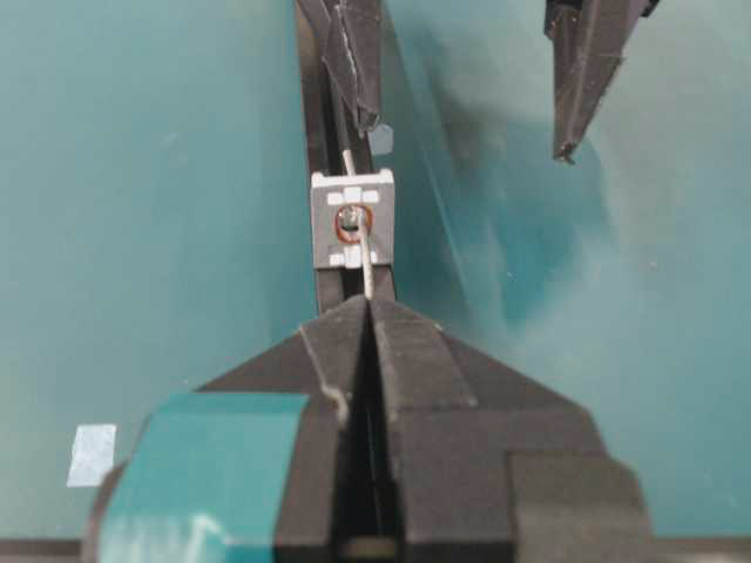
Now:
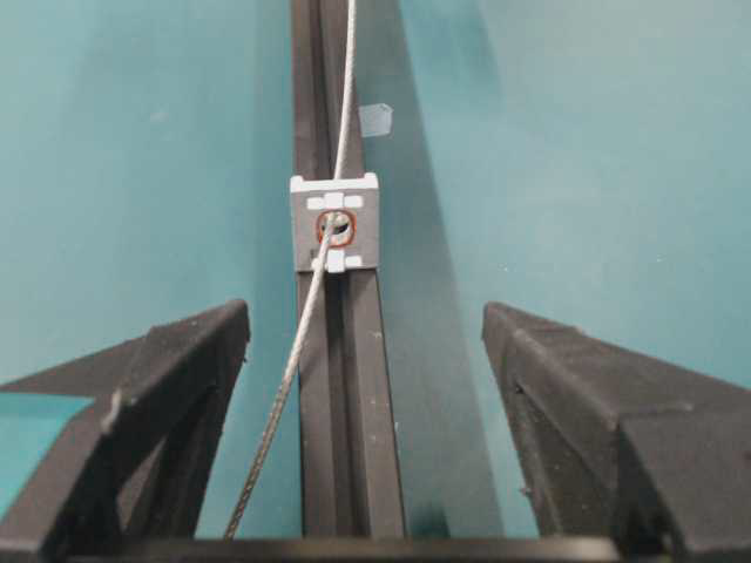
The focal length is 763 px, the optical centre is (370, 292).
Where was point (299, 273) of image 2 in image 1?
[318, 270]
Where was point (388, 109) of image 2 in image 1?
[390, 130]
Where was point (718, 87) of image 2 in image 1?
[700, 104]
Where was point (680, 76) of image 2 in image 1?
[663, 95]
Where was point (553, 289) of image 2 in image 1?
[554, 289]
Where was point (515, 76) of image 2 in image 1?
[508, 98]
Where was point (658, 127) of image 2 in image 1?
[646, 141]
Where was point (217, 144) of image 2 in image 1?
[228, 164]
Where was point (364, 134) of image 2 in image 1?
[370, 148]
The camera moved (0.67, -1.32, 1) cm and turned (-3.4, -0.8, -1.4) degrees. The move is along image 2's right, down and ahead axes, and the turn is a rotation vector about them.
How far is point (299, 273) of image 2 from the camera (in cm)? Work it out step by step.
In image 1: (318, 270)
Lens distortion: small
With the camera's turn undone = (318, 270) rotated by (3.4, 0.8, 1.4) degrees = (330, 223)
Shift in y = 223 - 273 = -50 px
Pixels from centre = 223 - 292 = -69 px
Depth = (focal length * move down - pixels from centre * move ahead) / shift = (763 * (-1.32) - (-69) * 1) / (-50) = (-1007.16 - (-69)) / (-50) = -938.16 / (-50) = 18.8 cm
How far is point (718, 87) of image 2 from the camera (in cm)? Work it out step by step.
In image 1: (700, 104)
Lens distortion: small
With the camera's turn undone = (700, 104) rotated by (3.4, 0.8, 1.4) degrees = (723, 62)
Shift in y = 62 - 87 = -25 px
Pixels from centre = 62 - 292 = -230 px
Depth = (focal length * move down - pixels from centre * move ahead) / shift = (763 * (-1.32) - (-230) * 1) / (-25) = (-1007.16 - (-230)) / (-25) = -777.16 / (-25) = 31.1 cm
